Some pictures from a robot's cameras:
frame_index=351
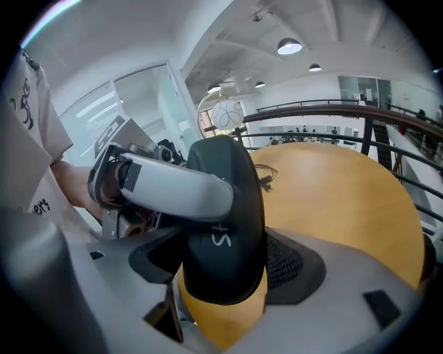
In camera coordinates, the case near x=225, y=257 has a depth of 0.07 m.
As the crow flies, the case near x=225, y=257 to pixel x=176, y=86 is 2.07 m.
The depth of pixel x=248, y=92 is 4.29 m.
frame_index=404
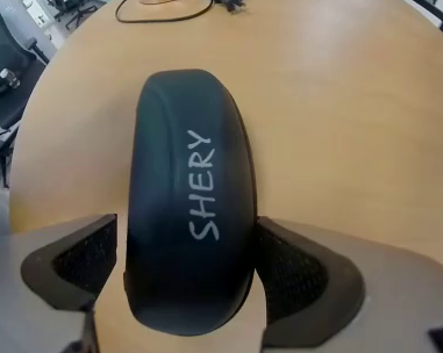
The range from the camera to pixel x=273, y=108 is 0.16 m.
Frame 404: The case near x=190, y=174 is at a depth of 0.09 m.
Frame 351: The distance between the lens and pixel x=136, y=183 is 0.07 m.
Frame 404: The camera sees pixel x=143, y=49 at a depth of 0.19 m.
